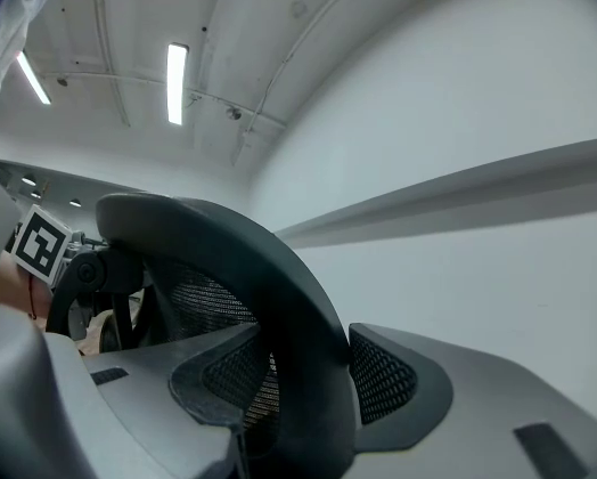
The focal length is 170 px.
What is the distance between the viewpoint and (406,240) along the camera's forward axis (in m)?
0.671

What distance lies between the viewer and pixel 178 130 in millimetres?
2523

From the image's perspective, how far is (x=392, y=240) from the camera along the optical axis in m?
0.732

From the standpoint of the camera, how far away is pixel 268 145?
8.481ft

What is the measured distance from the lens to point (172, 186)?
108.67 inches

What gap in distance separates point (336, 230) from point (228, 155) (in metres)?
3.148

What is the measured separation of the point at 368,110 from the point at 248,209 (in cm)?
248.2

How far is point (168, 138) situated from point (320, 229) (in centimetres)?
365.8

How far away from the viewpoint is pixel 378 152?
2.330 feet

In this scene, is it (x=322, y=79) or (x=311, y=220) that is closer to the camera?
(x=311, y=220)

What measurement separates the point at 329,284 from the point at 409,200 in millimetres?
662

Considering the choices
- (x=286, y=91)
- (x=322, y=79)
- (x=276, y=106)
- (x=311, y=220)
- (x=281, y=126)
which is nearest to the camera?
(x=311, y=220)

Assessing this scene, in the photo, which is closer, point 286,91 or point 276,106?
point 286,91

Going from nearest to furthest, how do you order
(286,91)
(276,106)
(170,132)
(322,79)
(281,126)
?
1. (322,79)
2. (286,91)
3. (276,106)
4. (281,126)
5. (170,132)

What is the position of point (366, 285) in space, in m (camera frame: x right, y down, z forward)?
(0.336, 0.231, 0.806)

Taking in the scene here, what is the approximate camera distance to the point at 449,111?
0.417 metres

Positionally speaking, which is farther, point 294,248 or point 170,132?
point 170,132

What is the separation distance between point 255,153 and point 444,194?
2.970 metres

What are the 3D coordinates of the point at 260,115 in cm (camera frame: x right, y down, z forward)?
(-51.0, -160.0, 194.0)

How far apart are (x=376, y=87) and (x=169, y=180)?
136.87 inches

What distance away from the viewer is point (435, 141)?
0.472 m

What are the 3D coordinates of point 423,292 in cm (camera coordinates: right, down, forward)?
(47.9, 20.7, 55.8)

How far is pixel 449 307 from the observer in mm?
458
